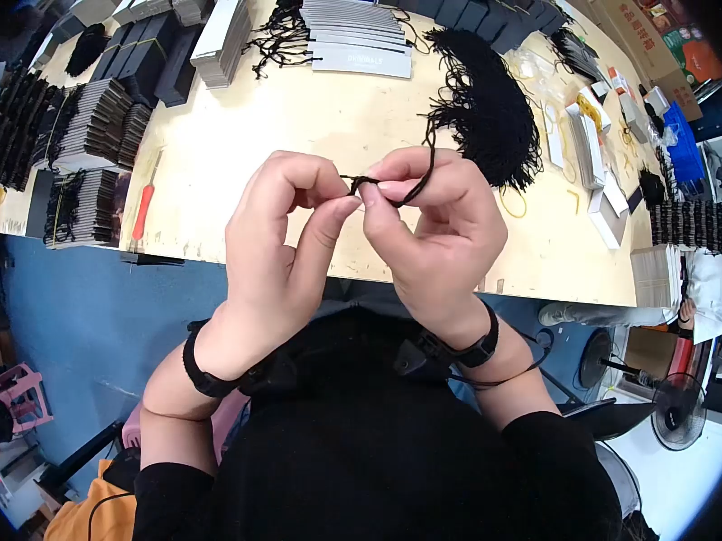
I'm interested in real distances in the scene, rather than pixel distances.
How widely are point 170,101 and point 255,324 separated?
1.020 feet

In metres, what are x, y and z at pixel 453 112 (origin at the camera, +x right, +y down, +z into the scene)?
(0.121, -0.202, 0.301)

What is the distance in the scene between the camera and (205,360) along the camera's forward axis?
0.176m

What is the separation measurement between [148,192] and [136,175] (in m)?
0.035

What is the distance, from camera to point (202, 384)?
183mm

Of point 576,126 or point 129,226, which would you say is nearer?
point 129,226

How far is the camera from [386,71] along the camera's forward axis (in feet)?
0.929

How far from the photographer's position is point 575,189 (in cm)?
34.4

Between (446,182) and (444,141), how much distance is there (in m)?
0.224

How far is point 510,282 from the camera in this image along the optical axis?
31.9cm

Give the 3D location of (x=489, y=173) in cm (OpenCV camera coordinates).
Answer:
(16.3, -12.1, 30.8)

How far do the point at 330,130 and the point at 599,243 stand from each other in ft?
1.578

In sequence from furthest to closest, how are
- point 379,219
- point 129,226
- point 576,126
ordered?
point 576,126
point 129,226
point 379,219

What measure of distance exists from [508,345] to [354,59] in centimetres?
38.2

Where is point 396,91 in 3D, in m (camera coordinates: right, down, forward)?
(0.047, -0.225, 0.294)

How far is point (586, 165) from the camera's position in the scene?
32.7cm

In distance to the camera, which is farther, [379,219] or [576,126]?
[576,126]

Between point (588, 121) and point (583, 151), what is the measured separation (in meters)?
0.065

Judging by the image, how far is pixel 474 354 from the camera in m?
0.220

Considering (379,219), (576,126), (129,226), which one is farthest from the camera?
(576,126)

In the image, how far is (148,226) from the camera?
248 mm

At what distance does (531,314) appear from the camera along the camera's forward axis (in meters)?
1.182
